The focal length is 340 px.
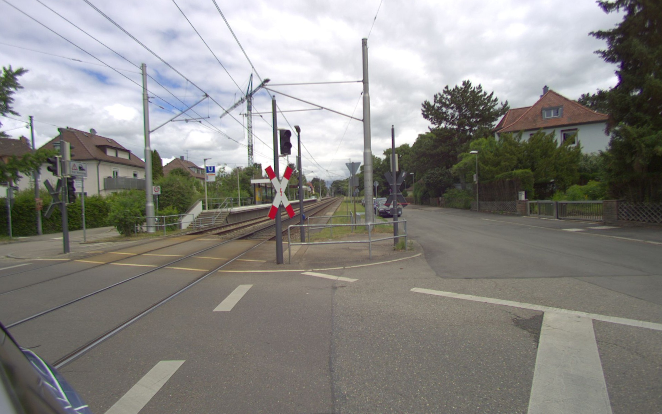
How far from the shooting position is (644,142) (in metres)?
11.9

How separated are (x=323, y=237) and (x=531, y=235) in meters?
8.28

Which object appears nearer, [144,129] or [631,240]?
[631,240]

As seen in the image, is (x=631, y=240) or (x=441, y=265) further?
(x=631, y=240)

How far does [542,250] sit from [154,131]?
59.7 ft

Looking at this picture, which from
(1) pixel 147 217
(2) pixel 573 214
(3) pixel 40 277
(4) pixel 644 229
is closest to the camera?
(3) pixel 40 277

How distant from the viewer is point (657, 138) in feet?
38.2

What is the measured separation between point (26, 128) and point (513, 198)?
35.4 m

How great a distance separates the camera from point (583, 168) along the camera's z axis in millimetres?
28111

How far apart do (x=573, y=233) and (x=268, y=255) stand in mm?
11797

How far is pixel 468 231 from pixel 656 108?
7951 millimetres

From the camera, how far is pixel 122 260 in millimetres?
9746

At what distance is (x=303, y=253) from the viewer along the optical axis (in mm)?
10170

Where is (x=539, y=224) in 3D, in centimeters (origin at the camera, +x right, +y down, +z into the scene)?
(1071, 92, 1721)

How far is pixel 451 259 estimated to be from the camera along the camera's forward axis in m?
8.66

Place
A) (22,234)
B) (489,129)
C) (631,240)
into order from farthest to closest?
(489,129) > (22,234) > (631,240)

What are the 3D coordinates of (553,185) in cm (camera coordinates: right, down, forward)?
(1849, -158, 2789)

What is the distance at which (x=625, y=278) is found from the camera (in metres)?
6.05

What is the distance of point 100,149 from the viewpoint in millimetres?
42047

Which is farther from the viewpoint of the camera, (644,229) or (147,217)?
(147,217)

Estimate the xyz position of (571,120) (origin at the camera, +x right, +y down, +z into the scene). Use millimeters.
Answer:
(22678, -7634, 31761)

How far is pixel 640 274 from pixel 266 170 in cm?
769

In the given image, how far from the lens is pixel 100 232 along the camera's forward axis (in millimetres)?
27278
